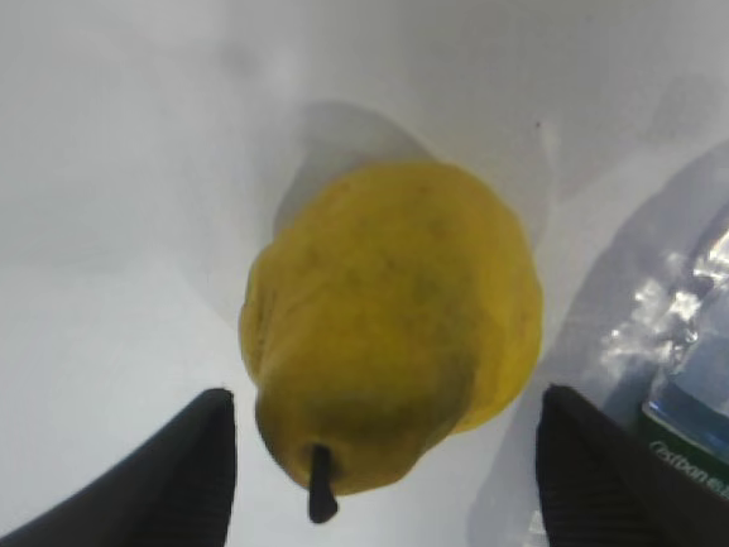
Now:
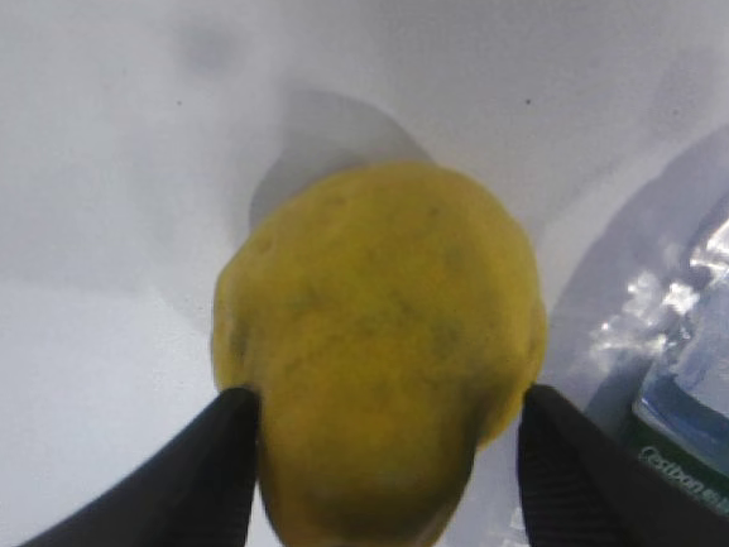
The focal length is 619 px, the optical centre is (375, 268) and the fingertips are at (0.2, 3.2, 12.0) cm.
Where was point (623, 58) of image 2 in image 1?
[625, 82]
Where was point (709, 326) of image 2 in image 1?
[711, 328]
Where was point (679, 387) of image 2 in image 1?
[684, 385]
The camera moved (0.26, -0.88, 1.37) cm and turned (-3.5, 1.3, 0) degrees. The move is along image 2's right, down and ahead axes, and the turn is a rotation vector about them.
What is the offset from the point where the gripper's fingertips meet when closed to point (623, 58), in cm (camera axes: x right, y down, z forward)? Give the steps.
Same point in image 1: (625, 82)
Lens distortion: small
Without the rotation = (625, 82) rotated by (3.5, -1.3, 0) degrees = (614, 42)
Shift in y = 42 - 58 = -16 px
Pixels from centre = 42 - 268 = -226 px
Depth = (focal length * move down - pixels from centre * move ahead) / shift = (619 * (-0.88) - (-226) * 1.37) / (-16) = (-544.72 - (-309.62)) / (-16) = -235.1 / (-16) = 14.7 cm
Right of the camera = (x - centre x) * depth / focal length = (623 - 375) * 14.7 / 619 = 5.9 cm
Down from the camera = (y - centre y) * depth / focal length = (58 - 268) * 14.7 / 619 = -5.0 cm
Offset = (right, down, depth) - fingertips = (5.9, -5.0, 14.7) - (0.2, 3.2, 12.0) = (5.7, -8.2, 2.7) cm
If I closed now, would that point be between the fingertips? no
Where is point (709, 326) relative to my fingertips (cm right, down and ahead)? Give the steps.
Same point in image 1: (711, 328)
Lens distortion: small
Without the rotation = (711, 328) rotated by (3.5, -1.3, 0) degrees = (692, 290)
Shift in y = 290 - 326 = -36 px
Pixels from centre = 290 - 268 = 22 px
Depth = (focal length * move down - pixels from centre * move ahead) / shift = (619 * (-0.88) - 22 * 1.37) / (-36) = (-544.72 - 30.14) / (-36) = -574.86 / (-36) = 16.0 cm
Right of the camera = (x - centre x) * depth / focal length = (709 - 375) * 16.0 / 619 = 8.6 cm
Down from the camera = (y - centre y) * depth / focal length = (326 - 268) * 16.0 / 619 = 1.5 cm
Offset = (right, down, depth) - fingertips = (8.6, 1.5, 16.0) - (0.2, 3.2, 12.0) = (8.4, -1.7, 4.0) cm
If I closed now, would that point be between the fingertips? no
